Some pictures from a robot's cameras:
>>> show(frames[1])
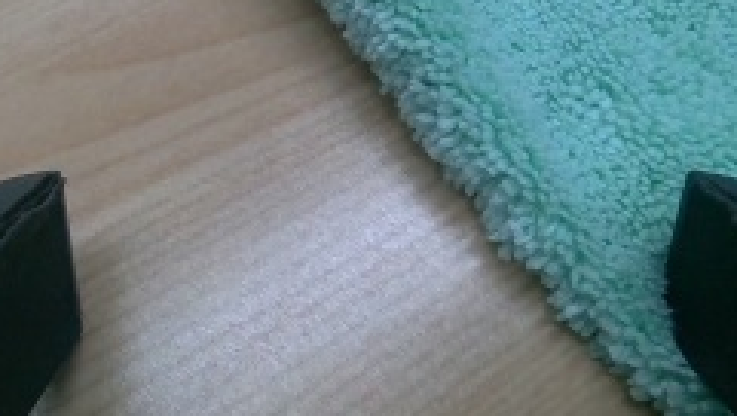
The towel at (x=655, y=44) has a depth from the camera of 11.0 cm.
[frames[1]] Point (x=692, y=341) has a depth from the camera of 8.7 cm.
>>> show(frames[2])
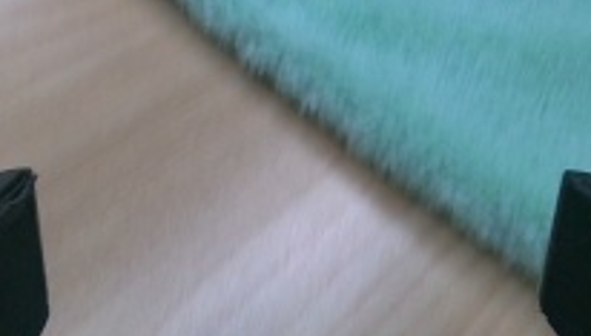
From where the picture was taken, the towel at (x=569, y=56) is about 19.7 cm away.
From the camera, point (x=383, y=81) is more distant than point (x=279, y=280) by 3.6 cm.
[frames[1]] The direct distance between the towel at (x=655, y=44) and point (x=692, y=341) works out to 4.9 cm.
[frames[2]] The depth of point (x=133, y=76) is 18.1 cm.
